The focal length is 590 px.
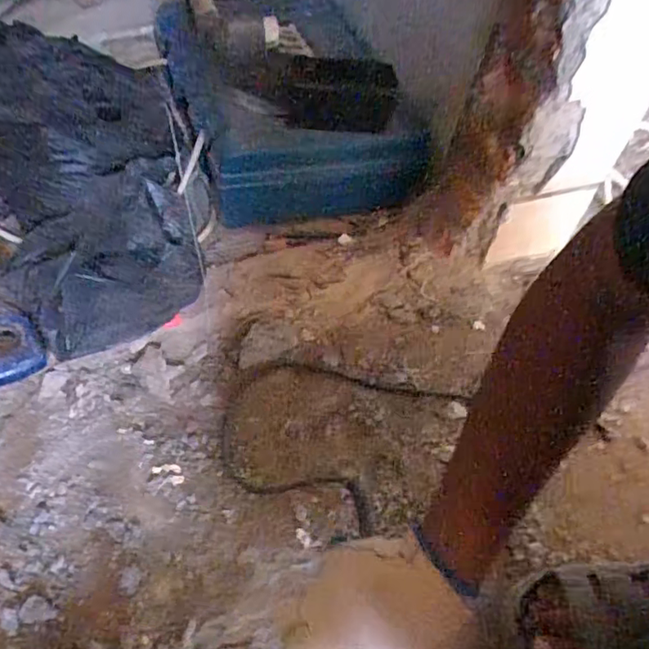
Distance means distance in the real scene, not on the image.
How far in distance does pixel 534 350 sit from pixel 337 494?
30.7cm

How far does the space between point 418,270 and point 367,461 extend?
0.28 meters

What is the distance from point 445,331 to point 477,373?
76mm

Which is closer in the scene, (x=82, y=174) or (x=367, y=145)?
(x=82, y=174)

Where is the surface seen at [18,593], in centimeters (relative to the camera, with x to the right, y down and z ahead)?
(-30.1, 26.4, 52.9)

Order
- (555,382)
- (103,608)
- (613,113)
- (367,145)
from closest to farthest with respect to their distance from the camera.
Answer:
(555,382), (103,608), (613,113), (367,145)

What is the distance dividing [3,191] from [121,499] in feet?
1.49

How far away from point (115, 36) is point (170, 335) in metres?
0.77

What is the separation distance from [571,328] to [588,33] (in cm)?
35.8

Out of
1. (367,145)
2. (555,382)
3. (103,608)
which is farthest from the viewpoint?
(367,145)

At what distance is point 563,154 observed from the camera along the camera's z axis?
2.374ft

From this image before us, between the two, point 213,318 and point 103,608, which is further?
point 213,318

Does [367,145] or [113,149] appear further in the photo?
[367,145]

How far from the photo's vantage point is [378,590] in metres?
0.42

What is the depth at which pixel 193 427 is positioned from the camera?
665mm

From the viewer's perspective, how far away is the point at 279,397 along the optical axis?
70.8 cm

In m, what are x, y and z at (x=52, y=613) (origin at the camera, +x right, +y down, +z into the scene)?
(-0.260, 0.277, 0.516)

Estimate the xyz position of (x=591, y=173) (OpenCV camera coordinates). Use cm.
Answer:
(31.8, -17.7, 76.2)

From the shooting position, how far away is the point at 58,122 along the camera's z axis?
0.69 metres

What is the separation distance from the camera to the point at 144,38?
1106 millimetres

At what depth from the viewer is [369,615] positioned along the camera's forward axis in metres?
0.42

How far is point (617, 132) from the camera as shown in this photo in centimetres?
73.2

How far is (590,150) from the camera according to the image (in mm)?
734
